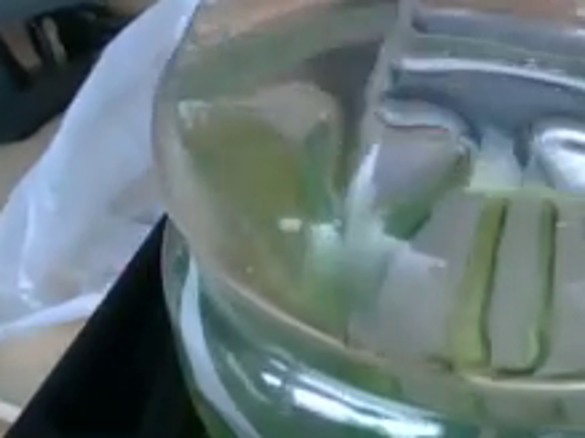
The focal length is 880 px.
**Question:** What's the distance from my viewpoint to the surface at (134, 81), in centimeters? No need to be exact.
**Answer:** Somewhere near 66 centimeters.

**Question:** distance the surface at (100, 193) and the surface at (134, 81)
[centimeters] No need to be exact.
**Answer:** Somewhere around 9 centimeters.

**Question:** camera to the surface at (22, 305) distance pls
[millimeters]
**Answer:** Looks like 558 millimeters.

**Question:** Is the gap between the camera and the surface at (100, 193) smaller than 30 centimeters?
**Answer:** No

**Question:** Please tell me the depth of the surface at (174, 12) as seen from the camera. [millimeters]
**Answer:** About 661 millimeters from the camera.

